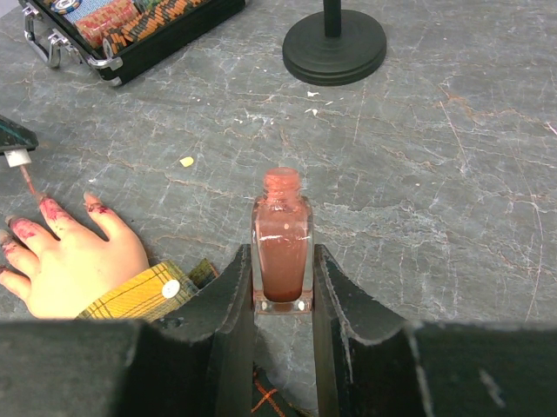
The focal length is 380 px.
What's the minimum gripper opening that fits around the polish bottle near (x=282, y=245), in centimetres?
1.9 centimetres
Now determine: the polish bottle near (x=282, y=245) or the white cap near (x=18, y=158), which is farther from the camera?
the white cap
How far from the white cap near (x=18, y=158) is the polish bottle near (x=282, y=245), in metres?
0.308 metres
